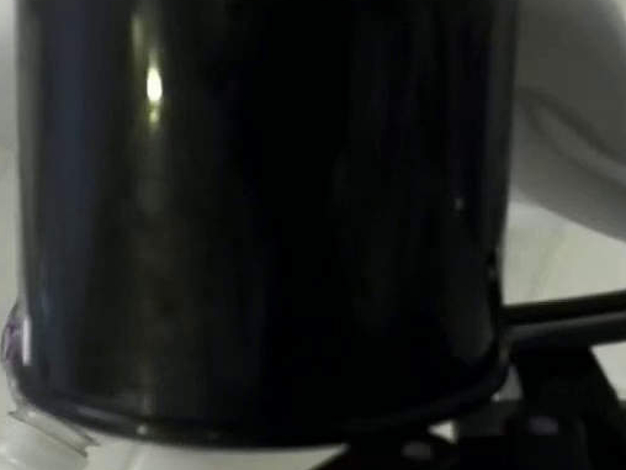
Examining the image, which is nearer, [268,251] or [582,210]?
[268,251]

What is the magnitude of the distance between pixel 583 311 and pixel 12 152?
0.289 meters

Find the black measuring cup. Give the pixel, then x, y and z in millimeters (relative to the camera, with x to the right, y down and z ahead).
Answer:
(265,194), at (-6, -5, 113)

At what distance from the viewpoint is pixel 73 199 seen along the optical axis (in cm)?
11.8

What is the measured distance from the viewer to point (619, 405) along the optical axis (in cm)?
12.9

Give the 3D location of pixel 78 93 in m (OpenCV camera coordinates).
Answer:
(-0.029, -0.018, 0.116)

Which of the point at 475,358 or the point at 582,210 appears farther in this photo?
the point at 582,210

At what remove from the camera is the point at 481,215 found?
0.413 ft

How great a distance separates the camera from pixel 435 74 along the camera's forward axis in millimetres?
117

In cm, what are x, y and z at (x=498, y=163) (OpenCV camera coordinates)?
(2.7, -1.0, 12.9)

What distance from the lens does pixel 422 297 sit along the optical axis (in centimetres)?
12.0

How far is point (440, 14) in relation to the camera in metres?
0.116

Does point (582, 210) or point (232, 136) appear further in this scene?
point (582, 210)

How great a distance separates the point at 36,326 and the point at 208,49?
0.045 metres

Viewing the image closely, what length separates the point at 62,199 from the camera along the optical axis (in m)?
0.119

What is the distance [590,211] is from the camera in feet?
0.572

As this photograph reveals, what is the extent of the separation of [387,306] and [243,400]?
0.073ft

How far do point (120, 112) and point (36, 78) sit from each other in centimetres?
1.5
